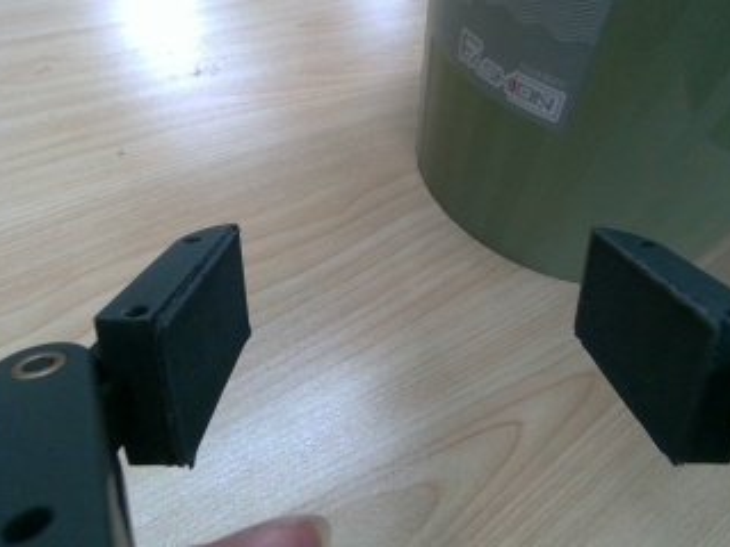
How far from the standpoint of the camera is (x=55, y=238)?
0.21 metres

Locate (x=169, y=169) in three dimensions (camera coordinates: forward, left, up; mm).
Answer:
(243, 94, 50)

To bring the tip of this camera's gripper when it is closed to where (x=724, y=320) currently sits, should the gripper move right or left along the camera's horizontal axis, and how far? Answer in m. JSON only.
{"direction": "right", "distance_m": 0.043}

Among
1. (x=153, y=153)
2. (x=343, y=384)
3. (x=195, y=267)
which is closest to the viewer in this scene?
(x=195, y=267)

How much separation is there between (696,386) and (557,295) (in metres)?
0.14

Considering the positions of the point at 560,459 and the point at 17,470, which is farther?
the point at 560,459

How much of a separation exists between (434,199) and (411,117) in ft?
0.22

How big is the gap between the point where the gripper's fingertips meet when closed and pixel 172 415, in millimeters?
56

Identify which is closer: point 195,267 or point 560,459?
point 195,267

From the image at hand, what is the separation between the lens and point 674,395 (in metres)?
0.08

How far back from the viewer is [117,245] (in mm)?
213

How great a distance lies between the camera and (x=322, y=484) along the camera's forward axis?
0.528ft

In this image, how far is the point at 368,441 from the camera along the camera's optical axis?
0.17m

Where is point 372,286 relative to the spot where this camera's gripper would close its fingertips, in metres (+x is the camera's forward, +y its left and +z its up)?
(0.102, 0.006, -0.010)

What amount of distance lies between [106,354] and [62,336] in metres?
0.14

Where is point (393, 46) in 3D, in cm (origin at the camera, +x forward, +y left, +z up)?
(33.2, -2.0, 15.3)

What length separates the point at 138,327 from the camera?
71 mm

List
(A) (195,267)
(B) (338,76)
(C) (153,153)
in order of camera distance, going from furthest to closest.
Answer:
(B) (338,76)
(C) (153,153)
(A) (195,267)

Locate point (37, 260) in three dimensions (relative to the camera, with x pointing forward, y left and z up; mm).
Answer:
(206, 133, 5)

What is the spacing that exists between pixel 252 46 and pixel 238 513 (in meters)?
0.27

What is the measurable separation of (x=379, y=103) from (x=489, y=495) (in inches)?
8.60

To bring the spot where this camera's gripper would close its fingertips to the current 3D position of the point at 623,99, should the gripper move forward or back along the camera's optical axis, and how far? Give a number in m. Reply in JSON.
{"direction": "forward", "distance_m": 0.037}

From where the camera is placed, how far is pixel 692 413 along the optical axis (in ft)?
0.24

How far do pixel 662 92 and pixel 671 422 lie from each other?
0.10m

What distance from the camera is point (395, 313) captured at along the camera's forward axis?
0.20 meters

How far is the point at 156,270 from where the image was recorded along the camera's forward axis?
0.280 feet

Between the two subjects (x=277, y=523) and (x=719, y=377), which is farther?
(x=277, y=523)
